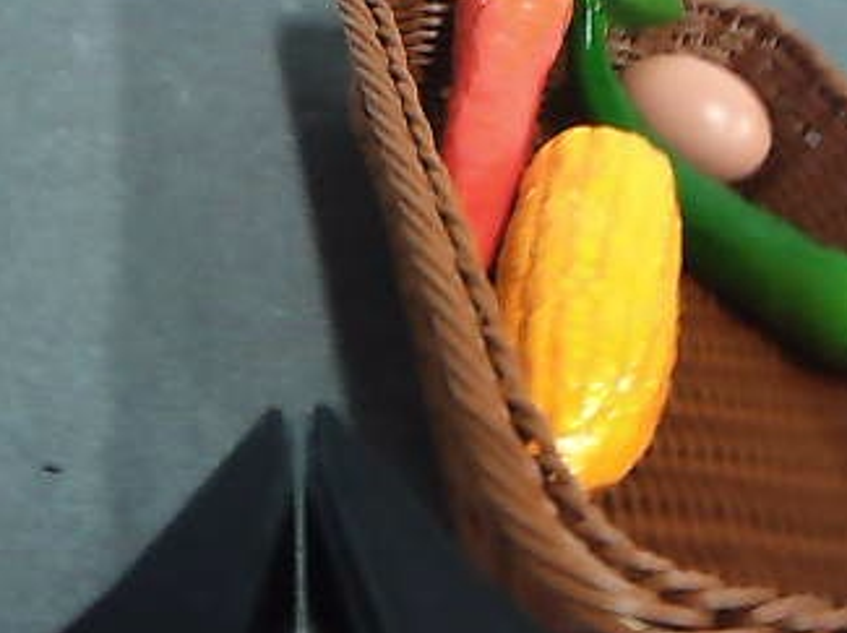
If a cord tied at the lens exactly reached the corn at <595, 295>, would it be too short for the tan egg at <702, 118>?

Yes.

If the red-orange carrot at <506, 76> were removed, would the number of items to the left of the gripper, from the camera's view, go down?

No.

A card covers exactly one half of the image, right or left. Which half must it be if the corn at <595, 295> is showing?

Left.

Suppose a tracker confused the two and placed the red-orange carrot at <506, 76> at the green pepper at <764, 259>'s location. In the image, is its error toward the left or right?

Right.

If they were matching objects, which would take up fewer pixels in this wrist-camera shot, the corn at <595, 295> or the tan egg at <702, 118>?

The tan egg.

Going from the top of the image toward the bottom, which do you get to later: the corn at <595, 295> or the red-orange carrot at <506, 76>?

The corn.

